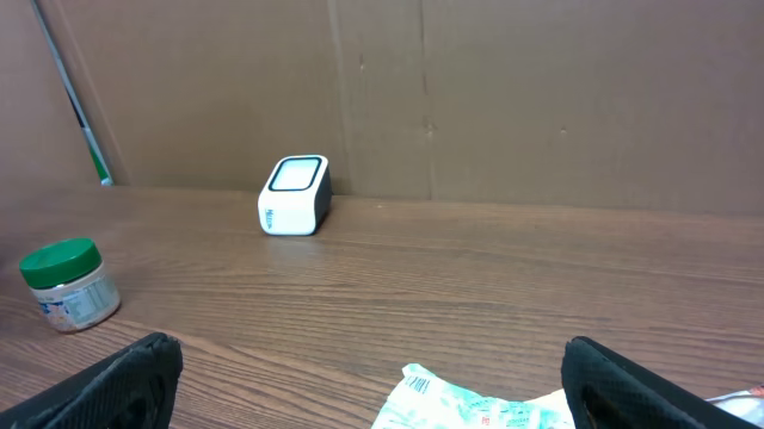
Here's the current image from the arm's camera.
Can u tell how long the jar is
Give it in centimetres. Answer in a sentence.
The overall length of the jar works out to 9.9 cm.
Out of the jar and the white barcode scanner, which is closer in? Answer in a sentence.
Measured from the camera, the closer of the jar and the white barcode scanner is the jar.
